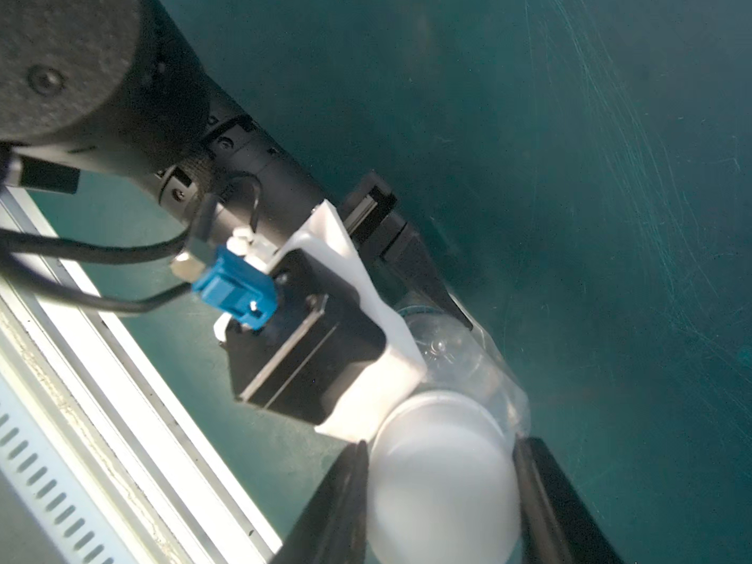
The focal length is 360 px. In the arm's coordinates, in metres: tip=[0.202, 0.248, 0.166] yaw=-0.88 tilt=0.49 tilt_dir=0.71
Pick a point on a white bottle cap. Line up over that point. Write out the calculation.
White bottle cap: at (441, 492)
Going straight down, the gripper lands at: (431, 465)
Offset right in the picture: about 0.003 m
Offset up in the picture: about -0.005 m
Picture right, in the arm's axes = (cos(yaw), sin(yaw)) = (cos(-0.88), sin(-0.88)) = (0.637, -0.771)
Picture up, in the arm's axes = (-sin(yaw), cos(yaw)) = (0.771, 0.637)
Move = offset right * picture right + offset up * picture up = 0.003 * (0.637, -0.771) + (-0.005) * (0.771, 0.637) = (-0.002, -0.005) m
Target = tip + move = (0.202, 0.248) + (-0.002, -0.005) = (0.200, 0.243) m
Length of the move = sqrt((-0.002)^2 + (-0.005)^2) = 0.005 m
Lined up already (within 0.02 m)? 0.005 < 0.02, so yes
